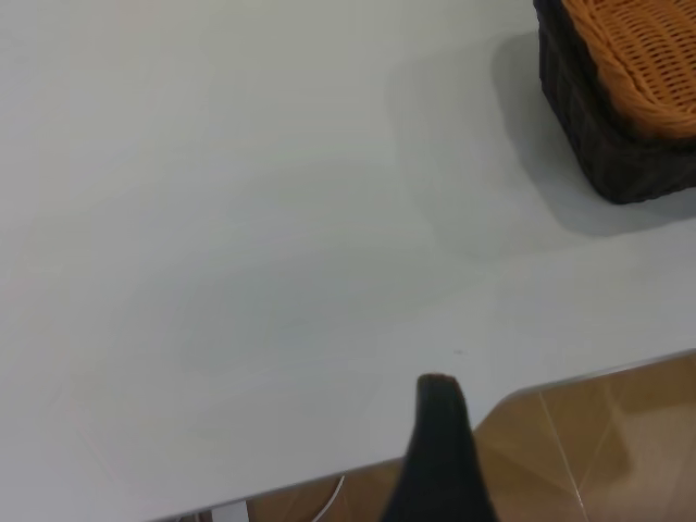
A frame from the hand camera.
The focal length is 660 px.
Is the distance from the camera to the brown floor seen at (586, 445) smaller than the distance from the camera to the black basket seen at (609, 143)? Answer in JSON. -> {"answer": false}
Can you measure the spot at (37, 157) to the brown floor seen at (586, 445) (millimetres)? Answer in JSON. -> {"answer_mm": 1211}
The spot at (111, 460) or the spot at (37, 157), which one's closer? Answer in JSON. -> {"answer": "spot at (111, 460)"}
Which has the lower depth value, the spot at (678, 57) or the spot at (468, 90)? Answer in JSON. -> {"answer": "spot at (678, 57)"}
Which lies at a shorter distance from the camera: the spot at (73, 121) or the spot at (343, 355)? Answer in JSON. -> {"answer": "spot at (343, 355)"}
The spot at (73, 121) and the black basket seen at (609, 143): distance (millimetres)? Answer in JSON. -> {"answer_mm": 425}
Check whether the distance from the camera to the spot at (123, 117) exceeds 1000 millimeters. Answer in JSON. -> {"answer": false}
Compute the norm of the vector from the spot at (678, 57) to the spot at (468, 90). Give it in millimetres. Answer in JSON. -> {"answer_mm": 166}
